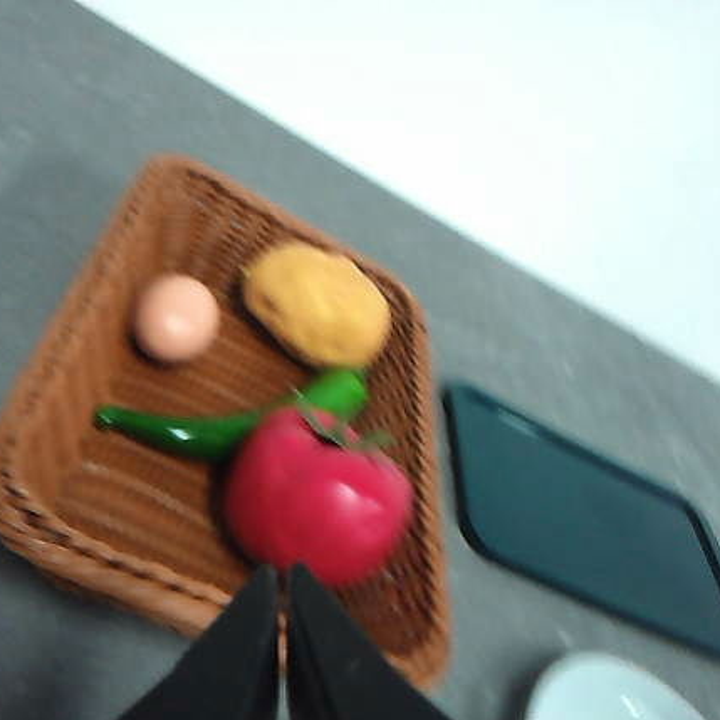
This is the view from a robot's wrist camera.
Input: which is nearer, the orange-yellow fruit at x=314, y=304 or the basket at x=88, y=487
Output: The basket
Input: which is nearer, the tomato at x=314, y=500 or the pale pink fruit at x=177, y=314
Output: The tomato
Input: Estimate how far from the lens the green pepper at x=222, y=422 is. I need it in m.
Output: About 0.368 m
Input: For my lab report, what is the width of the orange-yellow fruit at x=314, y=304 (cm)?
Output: About 6.4 cm
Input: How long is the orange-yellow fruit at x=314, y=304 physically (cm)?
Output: About 9.0 cm
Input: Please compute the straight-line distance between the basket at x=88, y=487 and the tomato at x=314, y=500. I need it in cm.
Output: About 10.2 cm
